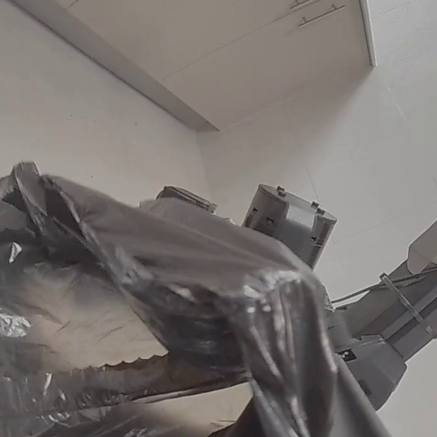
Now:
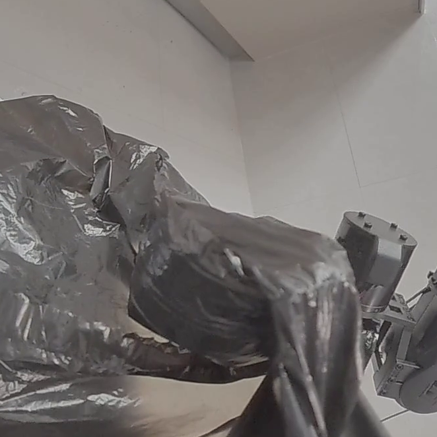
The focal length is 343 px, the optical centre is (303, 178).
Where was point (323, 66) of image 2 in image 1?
[285, 128]
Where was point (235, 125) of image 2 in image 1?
[208, 195]
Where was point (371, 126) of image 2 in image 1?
[338, 181]
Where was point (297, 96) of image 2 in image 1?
[264, 160]
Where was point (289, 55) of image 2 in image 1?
[253, 120]
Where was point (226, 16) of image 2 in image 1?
[187, 92]
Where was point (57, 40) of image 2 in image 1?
[24, 141]
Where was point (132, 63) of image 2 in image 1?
[99, 151]
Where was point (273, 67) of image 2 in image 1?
[239, 134]
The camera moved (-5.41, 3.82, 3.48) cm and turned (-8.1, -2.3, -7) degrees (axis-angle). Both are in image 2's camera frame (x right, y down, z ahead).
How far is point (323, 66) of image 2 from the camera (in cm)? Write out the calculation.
In image 1: (285, 128)
Lens distortion: small
With the camera's turn undone = (285, 128) rotated by (8.1, 2.3, 7) degrees = (308, 76)
Disparity in x = 308 - 323 = -15 px
Pixels from centre = 308 - 303 = 5 px
Depth = (focal length · move right - pixels from centre · move ahead) / disparity = (343 · (-5.41) - 5 · 3.48) / (-15) = (-1855.63 - 17.4) / (-15) = -1873.03 / (-15) = 124.9 cm
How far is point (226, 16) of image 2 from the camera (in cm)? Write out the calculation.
In image 1: (187, 92)
Lens distortion: too large to triangulate
Depth by eye ≈ 101.9 cm
